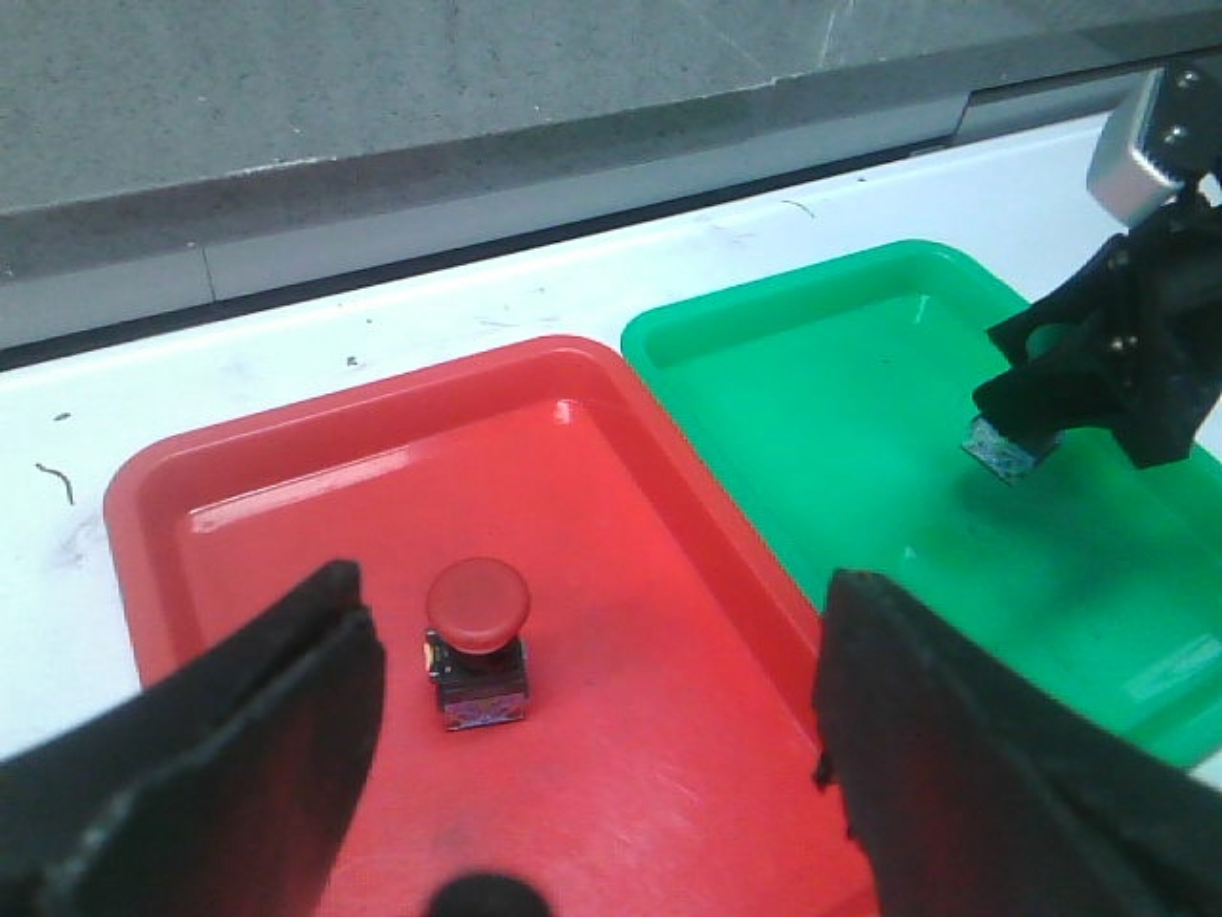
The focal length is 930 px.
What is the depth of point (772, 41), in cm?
66.6
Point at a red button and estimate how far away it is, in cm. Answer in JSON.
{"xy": [478, 606], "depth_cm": 34.1}
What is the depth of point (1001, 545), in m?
0.485
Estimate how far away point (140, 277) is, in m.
0.512
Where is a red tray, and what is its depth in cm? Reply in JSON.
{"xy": [652, 791], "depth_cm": 37.6}
